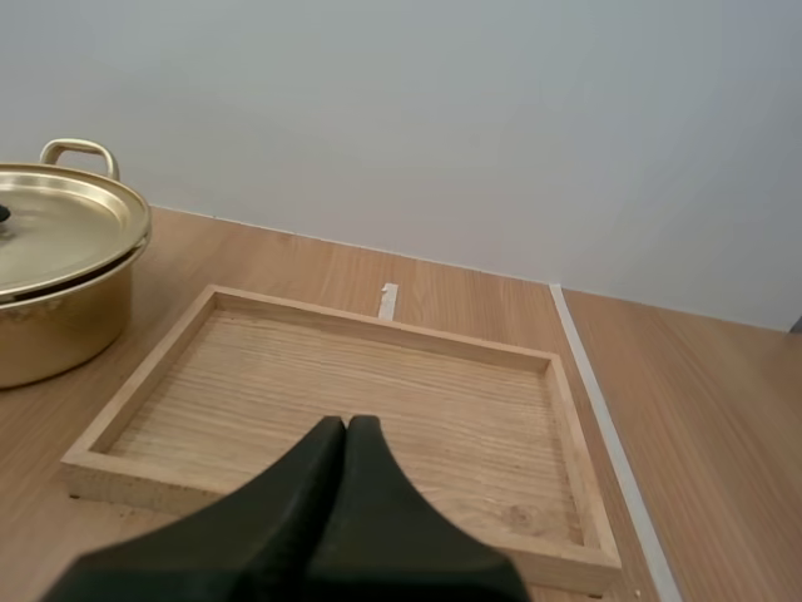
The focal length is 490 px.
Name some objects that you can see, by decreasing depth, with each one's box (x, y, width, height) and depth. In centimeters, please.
wooden tray: [63, 287, 557, 307]; 30.0 cm
gold metal pot: [0, 139, 150, 249]; 27.6 cm

